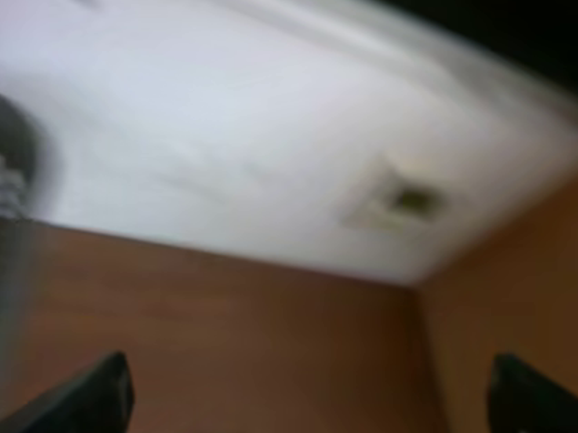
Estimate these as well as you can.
<question>Tell me the distance between the camera and pixel [159, 162].
A) 30.0 centimetres
B) 138.0 centimetres
C) 83.0 centimetres
D) 49.9 centimetres</question>
<answer>D</answer>
<question>Who's farther from the camera here, pixel [120, 182] or pixel [498, 298]?
A) pixel [498, 298]
B) pixel [120, 182]</question>
<answer>A</answer>
<question>How do pixel [479, 199] and pixel [18, 232] compare, which is closer to the camera?
A) pixel [18, 232]
B) pixel [479, 199]</question>
<answer>A</answer>
<question>How far off is pixel [159, 162] from pixel [120, 182]?
A) 13.3 centimetres
B) 28.7 centimetres
C) 6.1 centimetres</question>
<answer>C</answer>
<question>So how far away from us is pixel [334, 208] in this picture?
A) 27.0 centimetres
B) 58.8 centimetres</question>
<answer>B</answer>
<question>Let me know the depth of pixel [564, 175].
A) 24.1 centimetres
B) 56.0 centimetres
C) 36.7 centimetres
D) 85.5 centimetres</question>
<answer>B</answer>
